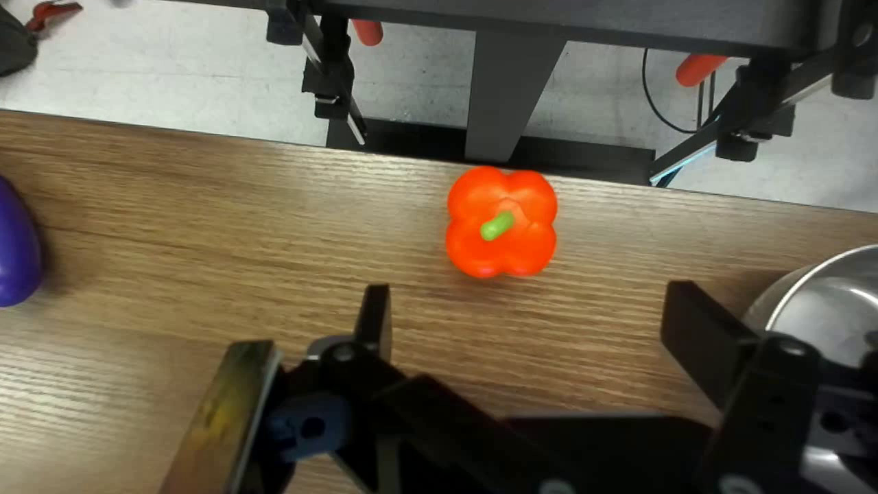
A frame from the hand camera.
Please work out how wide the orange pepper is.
4.0cm

